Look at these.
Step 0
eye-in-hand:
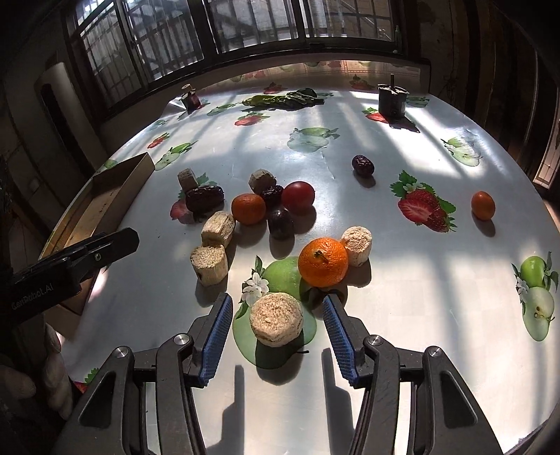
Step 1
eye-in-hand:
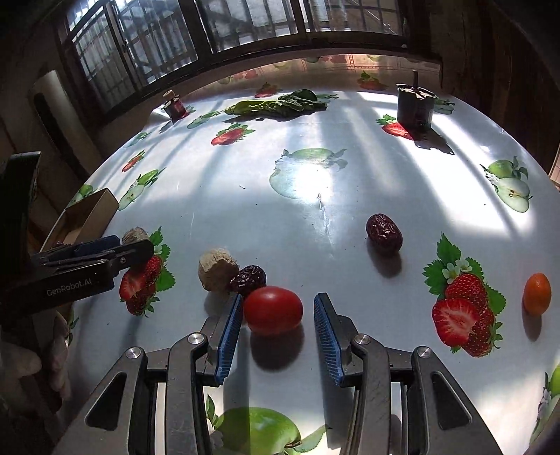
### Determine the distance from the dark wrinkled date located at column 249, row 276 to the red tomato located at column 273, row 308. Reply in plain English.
The 3D distance between the dark wrinkled date located at column 249, row 276 and the red tomato located at column 273, row 308 comes to 3.1 cm.

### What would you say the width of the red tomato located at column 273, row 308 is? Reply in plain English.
Width-wise, the red tomato located at column 273, row 308 comes in at 3.1 cm.

